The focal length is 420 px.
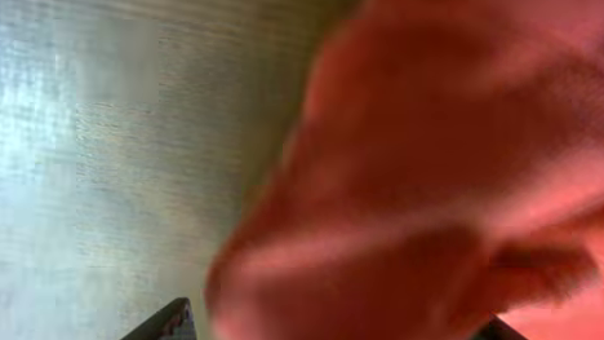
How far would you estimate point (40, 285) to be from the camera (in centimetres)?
12.3

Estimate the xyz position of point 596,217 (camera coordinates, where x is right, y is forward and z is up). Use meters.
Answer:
(0.067, 0.090, -0.011)

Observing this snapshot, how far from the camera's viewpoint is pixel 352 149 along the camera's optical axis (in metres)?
0.083

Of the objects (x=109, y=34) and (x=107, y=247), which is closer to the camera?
(x=109, y=34)

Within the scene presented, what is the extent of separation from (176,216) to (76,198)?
0.075 ft

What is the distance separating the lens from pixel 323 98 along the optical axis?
0.260 feet

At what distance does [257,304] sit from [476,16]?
0.260 feet

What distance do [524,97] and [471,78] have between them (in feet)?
0.036

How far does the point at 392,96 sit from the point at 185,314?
62 mm

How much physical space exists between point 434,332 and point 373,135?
4.9 centimetres

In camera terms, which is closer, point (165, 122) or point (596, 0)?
point (596, 0)

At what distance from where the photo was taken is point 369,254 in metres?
0.093

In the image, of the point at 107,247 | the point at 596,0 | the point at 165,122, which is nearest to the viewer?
the point at 596,0

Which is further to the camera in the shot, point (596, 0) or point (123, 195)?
point (123, 195)

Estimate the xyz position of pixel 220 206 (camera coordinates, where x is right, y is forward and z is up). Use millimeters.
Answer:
(-19, 100, -8)

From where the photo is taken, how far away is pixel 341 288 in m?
0.097

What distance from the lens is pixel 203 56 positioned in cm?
7.7

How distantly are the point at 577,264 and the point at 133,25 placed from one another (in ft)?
0.356

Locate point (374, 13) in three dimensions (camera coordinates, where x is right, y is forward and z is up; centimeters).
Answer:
(1.2, 6.9, 2.6)

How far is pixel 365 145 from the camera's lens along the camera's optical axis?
3.23 inches

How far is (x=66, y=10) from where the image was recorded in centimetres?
7.3

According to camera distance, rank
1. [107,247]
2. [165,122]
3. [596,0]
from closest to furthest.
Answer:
[596,0]
[165,122]
[107,247]

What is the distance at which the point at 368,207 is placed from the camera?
0.287 ft
